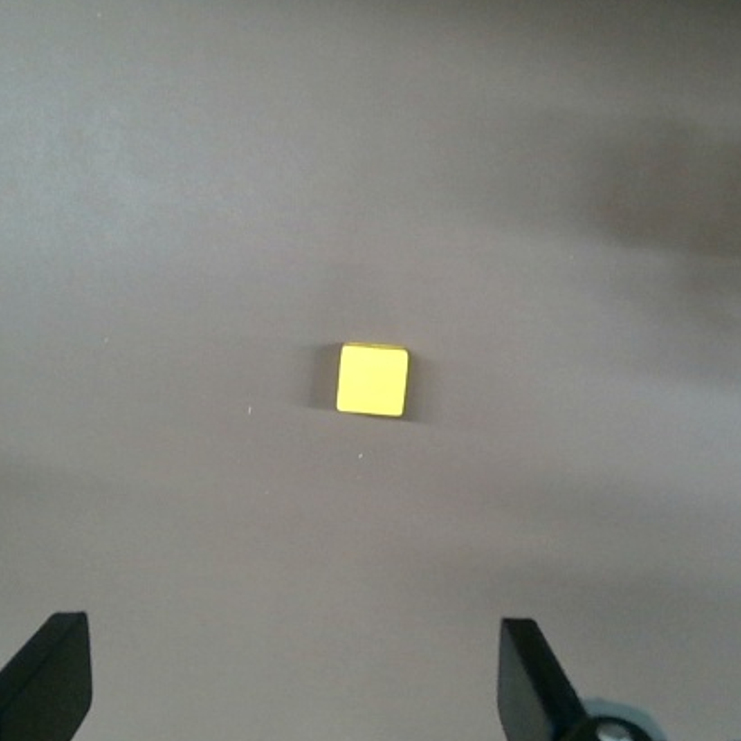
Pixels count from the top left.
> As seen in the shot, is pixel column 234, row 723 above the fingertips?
no
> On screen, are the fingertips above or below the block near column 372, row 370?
below
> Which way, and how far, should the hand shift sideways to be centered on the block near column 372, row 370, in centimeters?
3.3 cm to the right
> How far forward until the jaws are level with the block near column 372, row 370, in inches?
14.1 in
